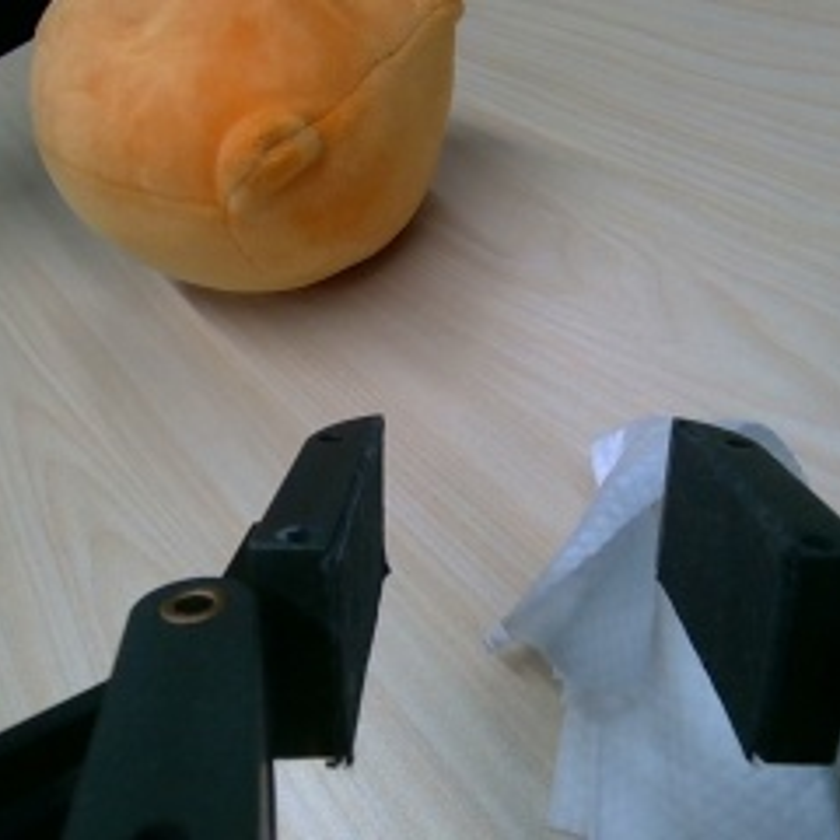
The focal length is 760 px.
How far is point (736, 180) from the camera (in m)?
0.26
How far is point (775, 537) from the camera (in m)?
0.07
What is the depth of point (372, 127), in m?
0.22
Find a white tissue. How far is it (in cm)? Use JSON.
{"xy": [656, 775], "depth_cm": 15.2}
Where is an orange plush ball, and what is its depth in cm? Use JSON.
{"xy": [243, 113], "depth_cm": 20.1}
